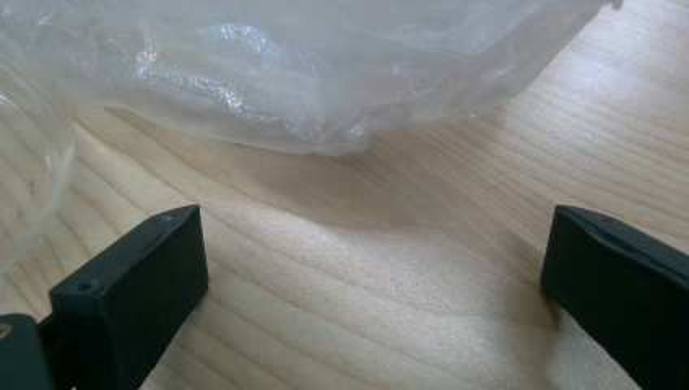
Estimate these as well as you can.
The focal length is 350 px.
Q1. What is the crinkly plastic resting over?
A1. A light wood-grain surface

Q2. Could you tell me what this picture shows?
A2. Two dark gripper fingers are open above a pale wood-grain surface, with a crinkled, translucent whitish plastic item at the top and part of a clear rounded object at the left edge.

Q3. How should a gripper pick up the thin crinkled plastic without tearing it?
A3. Pinch a fold gently and lift slowly

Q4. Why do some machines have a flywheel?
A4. A flywheel stores rotational energy and helps keep the machine's speed steady.

Q5. Next, the distance between the bag at column 285, row 73 and the spot at pixel column 307, row 327. (in m) Answer in a sentence.
A5. Measured in 3D, the distance from the bag at column 285, row 73 to the spot at pixel column 307, row 327 is 0.067 m.

Q6. depth of the spot at pixel column 437, row 242
(in m) Answer in a sentence.
A6. The camera sees the spot at pixel column 437, row 242 at a depth of 0.102 m.

